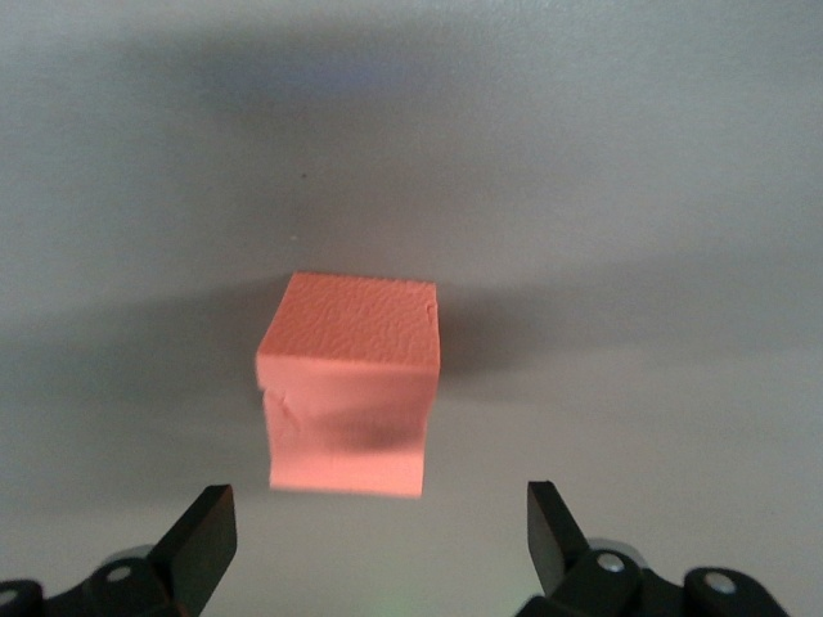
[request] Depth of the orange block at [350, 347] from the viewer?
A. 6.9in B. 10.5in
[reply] A. 6.9in
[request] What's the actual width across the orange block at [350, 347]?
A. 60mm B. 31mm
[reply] A. 60mm
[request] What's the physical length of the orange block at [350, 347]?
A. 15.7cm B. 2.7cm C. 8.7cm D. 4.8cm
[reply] C. 8.7cm
